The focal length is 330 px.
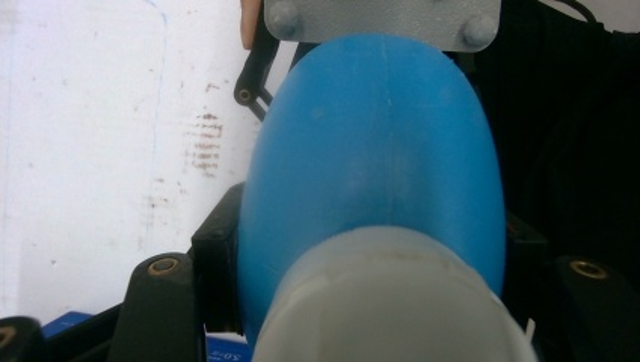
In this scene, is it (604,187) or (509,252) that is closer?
(509,252)

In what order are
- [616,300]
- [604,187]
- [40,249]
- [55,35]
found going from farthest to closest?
1. [40,249]
2. [55,35]
3. [604,187]
4. [616,300]

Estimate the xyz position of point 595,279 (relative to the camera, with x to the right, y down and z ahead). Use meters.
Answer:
(0.055, 0.020, 0.065)

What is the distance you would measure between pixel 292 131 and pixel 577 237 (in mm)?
422

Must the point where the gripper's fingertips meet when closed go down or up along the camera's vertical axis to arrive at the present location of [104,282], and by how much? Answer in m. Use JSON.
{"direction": "down", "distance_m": 0.117}

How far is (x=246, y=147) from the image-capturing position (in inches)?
14.64

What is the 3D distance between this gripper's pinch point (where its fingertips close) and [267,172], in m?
0.047

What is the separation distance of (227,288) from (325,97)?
0.049 metres

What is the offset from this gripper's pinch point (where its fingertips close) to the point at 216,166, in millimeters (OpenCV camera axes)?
(-129, -24, 262)

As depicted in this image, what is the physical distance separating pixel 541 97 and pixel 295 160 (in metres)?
0.447

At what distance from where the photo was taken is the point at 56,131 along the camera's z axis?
38.2cm

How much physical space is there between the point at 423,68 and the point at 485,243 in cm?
4.1

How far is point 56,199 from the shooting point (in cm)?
39.1

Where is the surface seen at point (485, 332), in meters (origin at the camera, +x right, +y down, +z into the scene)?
(0.023, 0.022, 0.046)

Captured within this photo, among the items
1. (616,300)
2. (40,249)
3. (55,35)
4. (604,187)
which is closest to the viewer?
(616,300)

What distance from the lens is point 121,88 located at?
14.69 inches

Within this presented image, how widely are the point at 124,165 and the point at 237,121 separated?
0.145 metres

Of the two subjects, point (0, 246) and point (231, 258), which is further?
point (0, 246)

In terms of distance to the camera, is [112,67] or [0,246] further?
[0,246]

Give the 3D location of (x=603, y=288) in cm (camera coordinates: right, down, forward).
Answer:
(5.4, 2.1, 6.2)

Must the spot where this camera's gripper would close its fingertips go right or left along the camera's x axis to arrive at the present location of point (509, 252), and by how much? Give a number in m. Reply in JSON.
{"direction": "right", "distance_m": 0.034}

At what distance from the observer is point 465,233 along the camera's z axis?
66 millimetres

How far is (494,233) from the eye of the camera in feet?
0.233

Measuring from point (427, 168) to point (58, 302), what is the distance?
1.678 ft

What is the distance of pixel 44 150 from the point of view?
385 mm

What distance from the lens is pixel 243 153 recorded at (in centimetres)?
37.3

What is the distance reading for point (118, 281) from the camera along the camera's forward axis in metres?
0.397
